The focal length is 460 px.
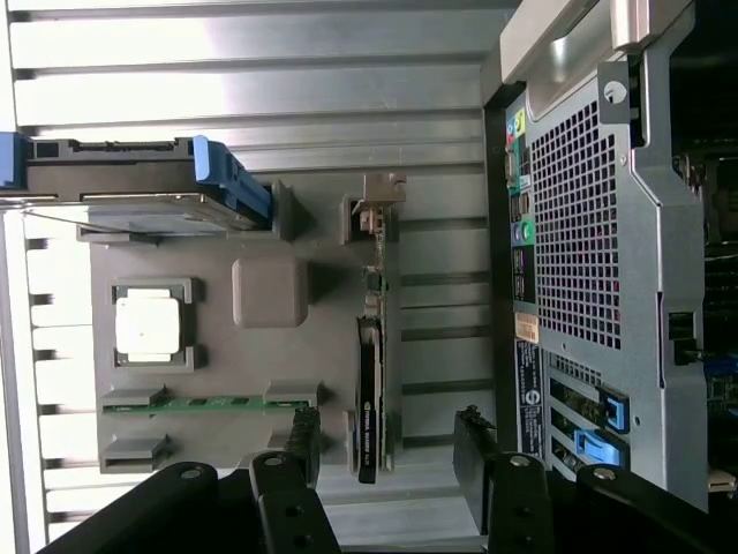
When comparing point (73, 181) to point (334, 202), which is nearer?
point (73, 181)

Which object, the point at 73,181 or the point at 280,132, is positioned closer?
the point at 73,181

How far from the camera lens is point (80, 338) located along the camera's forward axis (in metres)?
0.326

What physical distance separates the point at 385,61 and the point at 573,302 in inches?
8.49

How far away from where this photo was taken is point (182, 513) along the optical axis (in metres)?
0.086

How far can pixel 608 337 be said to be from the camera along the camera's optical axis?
0.663 feet

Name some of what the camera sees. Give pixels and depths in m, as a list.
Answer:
- gpu (369, 398): 0.251 m

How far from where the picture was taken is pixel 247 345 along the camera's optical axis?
0.324 metres

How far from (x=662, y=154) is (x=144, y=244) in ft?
1.000

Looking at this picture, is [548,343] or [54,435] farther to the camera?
[54,435]

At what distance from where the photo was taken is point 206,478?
0.093m

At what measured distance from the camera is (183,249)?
1.045 ft

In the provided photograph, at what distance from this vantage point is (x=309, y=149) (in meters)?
0.327

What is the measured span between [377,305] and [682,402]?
0.472ft

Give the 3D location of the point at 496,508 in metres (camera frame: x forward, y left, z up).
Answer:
(0.083, -0.024, -0.042)

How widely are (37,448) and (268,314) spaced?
0.269 m

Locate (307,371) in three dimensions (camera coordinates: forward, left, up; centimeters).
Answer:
(32.6, 4.4, -6.4)

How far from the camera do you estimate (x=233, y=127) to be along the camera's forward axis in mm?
325
